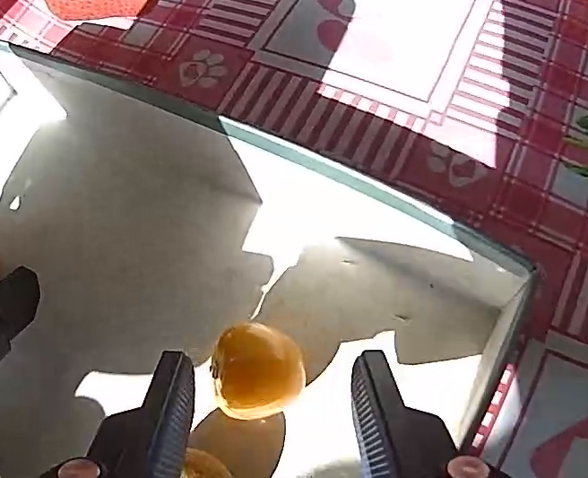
At what distance from the camera does pixel [374, 61] appear? Roughly is fine.
~18cm

Can you estimate how far pixel [202, 155] is from pixel [148, 230]? Roughly is fine.
~3cm

Measure pixel [404, 59] to pixel [261, 23], straight line. Roughly is fine.
~6cm

